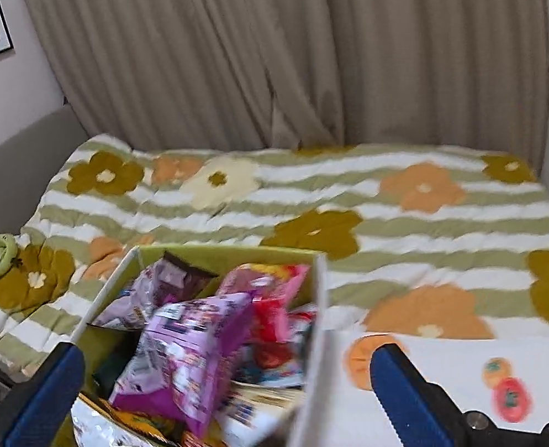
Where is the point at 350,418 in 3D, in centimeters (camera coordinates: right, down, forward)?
(9.5, 21.9, 33.6)

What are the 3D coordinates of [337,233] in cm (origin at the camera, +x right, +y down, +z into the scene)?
(16.9, 2.6, 90.0)

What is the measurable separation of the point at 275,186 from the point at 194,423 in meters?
0.965

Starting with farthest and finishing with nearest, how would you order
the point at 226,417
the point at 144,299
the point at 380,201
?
the point at 380,201 > the point at 144,299 > the point at 226,417

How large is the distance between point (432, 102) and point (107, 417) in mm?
1474

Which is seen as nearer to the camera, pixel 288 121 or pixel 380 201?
pixel 380 201

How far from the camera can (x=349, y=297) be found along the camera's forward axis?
2.324 feet

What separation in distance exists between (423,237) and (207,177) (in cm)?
76.3

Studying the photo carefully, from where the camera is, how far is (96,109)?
1456 mm

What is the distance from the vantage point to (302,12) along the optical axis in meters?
1.128

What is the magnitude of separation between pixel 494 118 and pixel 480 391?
50.98 inches

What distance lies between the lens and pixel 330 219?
0.952 m

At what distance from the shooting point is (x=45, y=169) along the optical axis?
47.29 inches

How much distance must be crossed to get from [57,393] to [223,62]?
1383mm

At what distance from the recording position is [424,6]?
3.348ft

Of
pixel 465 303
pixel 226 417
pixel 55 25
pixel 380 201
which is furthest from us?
pixel 55 25

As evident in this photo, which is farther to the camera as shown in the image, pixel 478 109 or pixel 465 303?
pixel 478 109

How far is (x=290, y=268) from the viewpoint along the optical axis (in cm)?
38.0

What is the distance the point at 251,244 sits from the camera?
91.4 cm

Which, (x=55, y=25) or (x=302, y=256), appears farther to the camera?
(x=55, y=25)

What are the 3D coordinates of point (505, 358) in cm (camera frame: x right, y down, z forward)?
(32.0, 16.8, 35.1)

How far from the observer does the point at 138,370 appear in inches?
10.13

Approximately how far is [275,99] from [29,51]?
122.5cm
